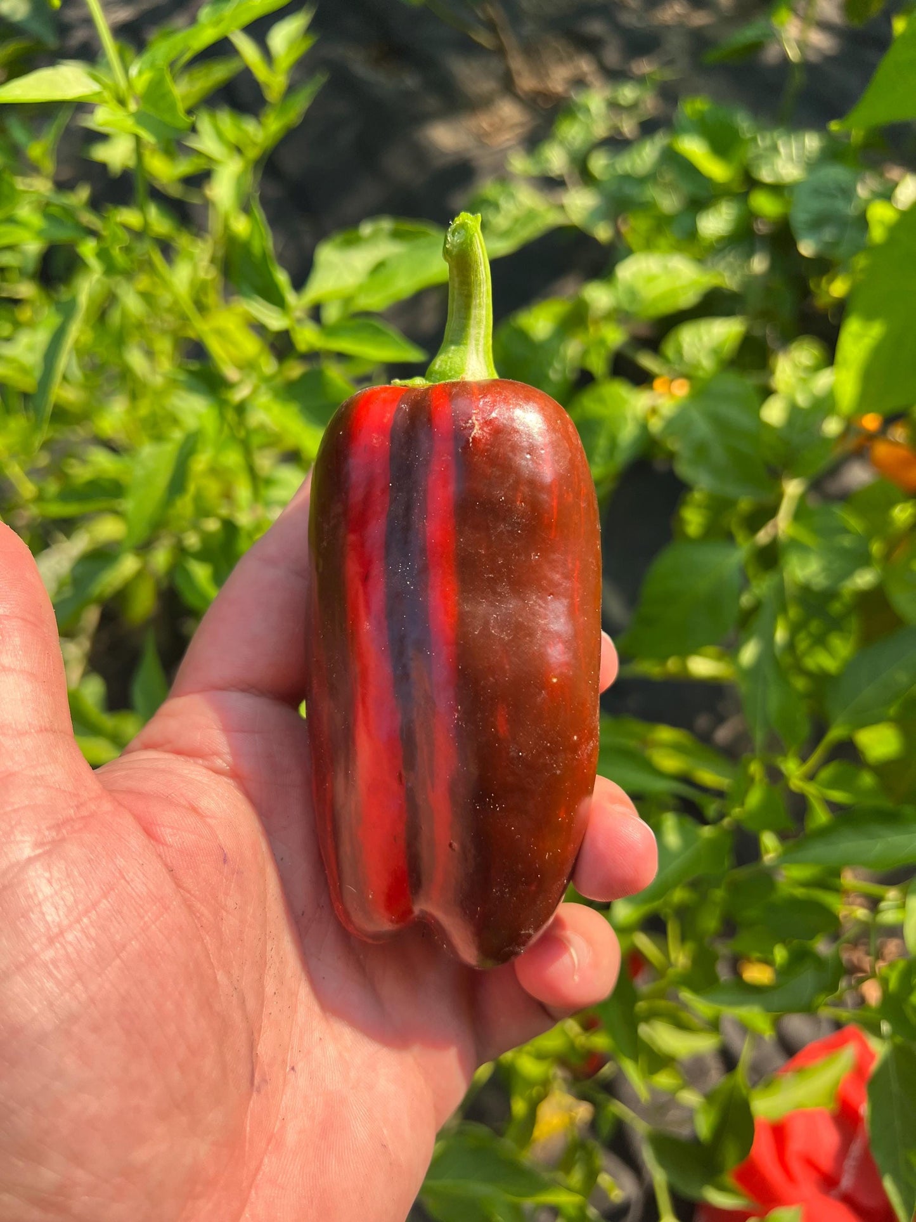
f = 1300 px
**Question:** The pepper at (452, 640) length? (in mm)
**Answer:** 147 millimetres

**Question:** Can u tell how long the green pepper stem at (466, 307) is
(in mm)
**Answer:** 36 millimetres

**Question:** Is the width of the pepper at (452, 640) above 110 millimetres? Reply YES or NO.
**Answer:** NO

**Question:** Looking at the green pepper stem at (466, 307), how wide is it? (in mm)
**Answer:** 9 millimetres

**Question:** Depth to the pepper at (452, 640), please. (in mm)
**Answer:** 255 millimetres

